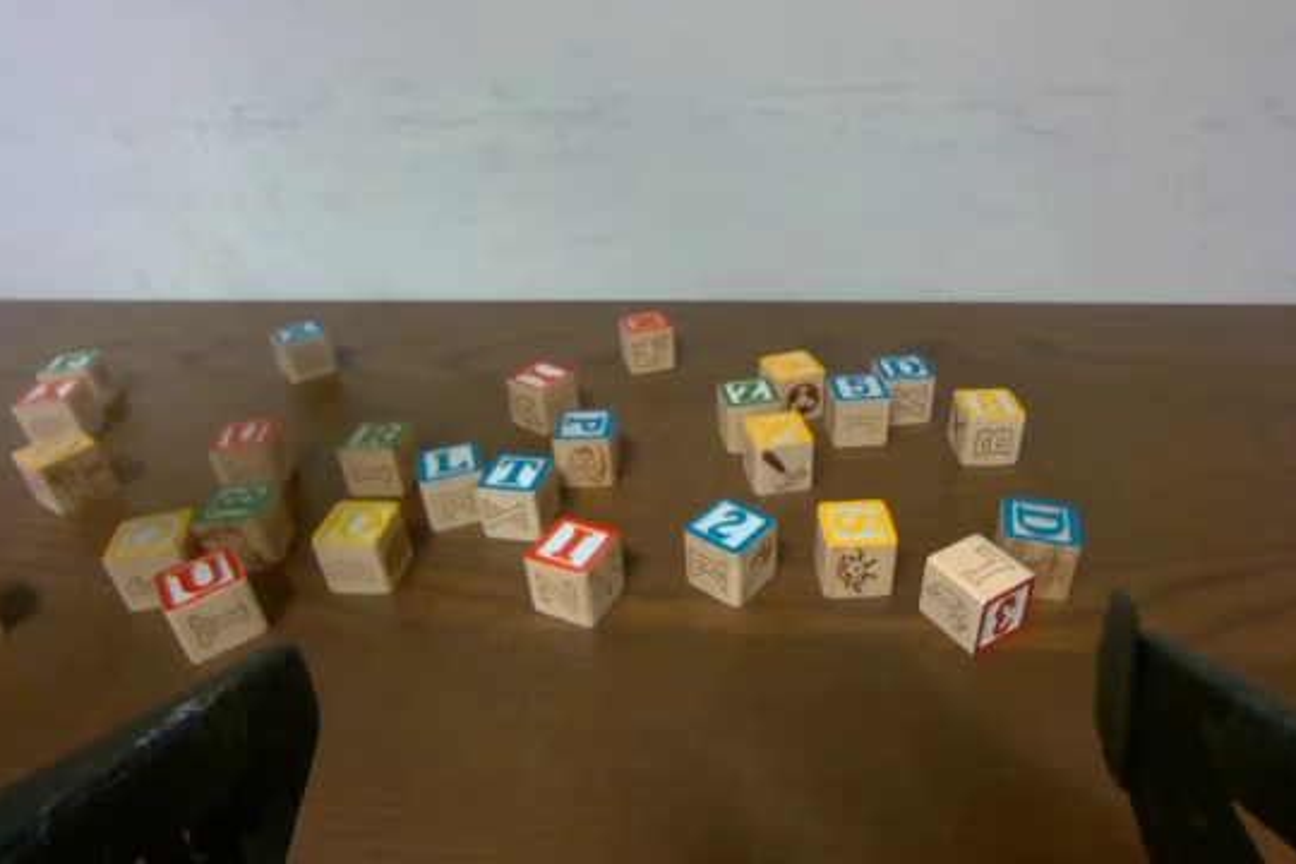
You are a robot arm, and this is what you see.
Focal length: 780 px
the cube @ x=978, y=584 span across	4.4 centimeters
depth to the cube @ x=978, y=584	29.6 centimeters
